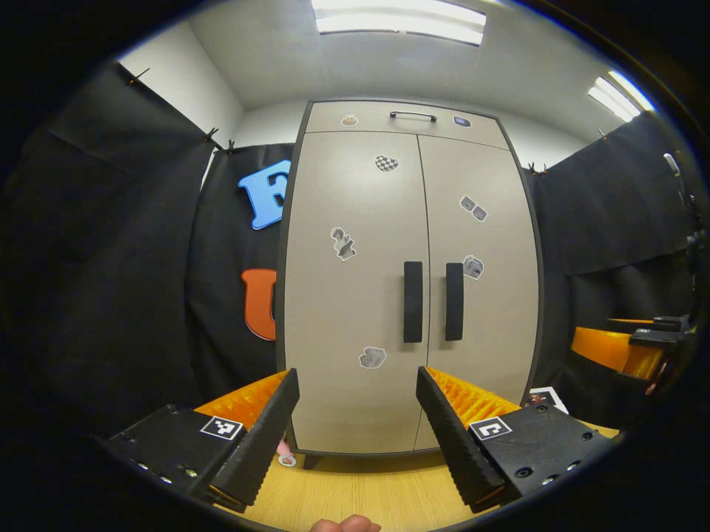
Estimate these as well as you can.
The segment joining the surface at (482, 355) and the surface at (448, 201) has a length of 335 mm.
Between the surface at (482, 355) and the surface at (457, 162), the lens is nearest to the surface at (482, 355).
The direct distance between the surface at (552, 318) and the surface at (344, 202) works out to 1245 mm.
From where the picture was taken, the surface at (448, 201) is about 409 mm away.
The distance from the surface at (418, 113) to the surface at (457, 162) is 188 mm.
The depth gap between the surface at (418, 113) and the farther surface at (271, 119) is 695 mm.
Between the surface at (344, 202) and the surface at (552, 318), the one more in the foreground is the surface at (344, 202).
